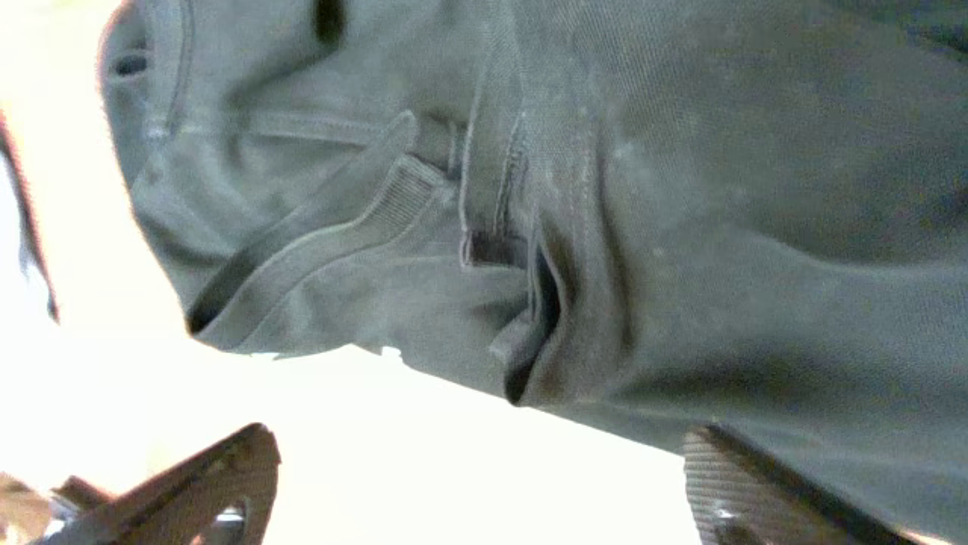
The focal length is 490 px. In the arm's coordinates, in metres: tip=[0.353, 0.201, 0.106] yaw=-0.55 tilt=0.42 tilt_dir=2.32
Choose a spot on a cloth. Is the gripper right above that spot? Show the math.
Cloth: pixel (613, 202)
Spot straight below the gripper: (566, 320)
Error right in the picture ≈ 0.010 m
Error up in the picture ≈ 0.037 m
Picture right, in the arm's axes = (cos(yaw), sin(yaw)) = (cos(-0.55), sin(-0.55)) = (0.853, -0.523)
Picture up, in the arm's axes = (-sin(yaw), cos(yaw)) = (0.523, 0.853)
Move = error right * picture right + error up * picture up = 0.010 * (0.853, -0.523) + 0.037 * (0.523, 0.853) = (0.028, 0.026) m
Goal = tip + move = (0.353, 0.201) + (0.028, 0.026) = (0.381, 0.227) m
Distance to move = sqrt(0.028^2 + 0.026^2) = 0.038 m
Lined up (within 0.02 m)? 0.038 >= 0.02, so no
